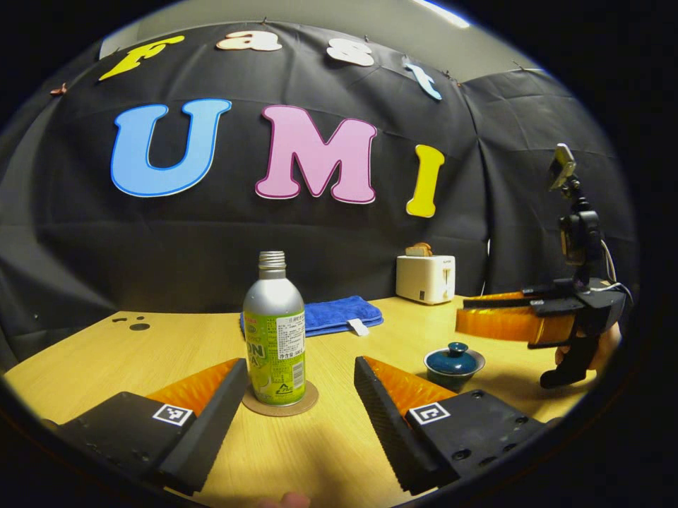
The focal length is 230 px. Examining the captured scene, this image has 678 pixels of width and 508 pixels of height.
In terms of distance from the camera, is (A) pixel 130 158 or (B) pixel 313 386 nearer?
(B) pixel 313 386

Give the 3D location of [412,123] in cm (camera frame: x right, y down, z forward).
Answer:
(30.0, -56.1, 70.4)

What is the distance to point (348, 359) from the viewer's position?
1.104 ft

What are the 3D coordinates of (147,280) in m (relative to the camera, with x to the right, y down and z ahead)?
(-0.476, 0.075, 0.424)

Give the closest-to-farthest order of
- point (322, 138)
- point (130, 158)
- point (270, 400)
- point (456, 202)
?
point (270, 400)
point (130, 158)
point (322, 138)
point (456, 202)

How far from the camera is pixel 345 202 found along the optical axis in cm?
62.5

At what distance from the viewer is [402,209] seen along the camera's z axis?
730 millimetres

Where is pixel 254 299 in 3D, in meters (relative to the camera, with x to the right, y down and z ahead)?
(-0.079, 0.049, 0.201)

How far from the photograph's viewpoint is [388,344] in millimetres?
400

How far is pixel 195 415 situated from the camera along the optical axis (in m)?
0.060

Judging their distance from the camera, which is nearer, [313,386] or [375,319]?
[313,386]

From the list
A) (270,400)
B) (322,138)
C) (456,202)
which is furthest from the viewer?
(456,202)

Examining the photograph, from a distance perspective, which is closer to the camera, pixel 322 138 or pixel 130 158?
pixel 130 158

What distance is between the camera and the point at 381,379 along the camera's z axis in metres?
0.111

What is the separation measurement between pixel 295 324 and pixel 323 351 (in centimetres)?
19.5

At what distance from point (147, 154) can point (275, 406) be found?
64.9 cm

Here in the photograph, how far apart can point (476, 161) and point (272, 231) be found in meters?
1.058

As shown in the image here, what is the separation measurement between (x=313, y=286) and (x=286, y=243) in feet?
0.526

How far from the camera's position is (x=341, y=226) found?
0.637 metres

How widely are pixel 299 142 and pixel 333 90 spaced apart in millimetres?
276

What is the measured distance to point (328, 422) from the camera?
0.584ft

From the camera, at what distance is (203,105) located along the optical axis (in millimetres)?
392

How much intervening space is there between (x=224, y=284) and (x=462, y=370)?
21.11 inches
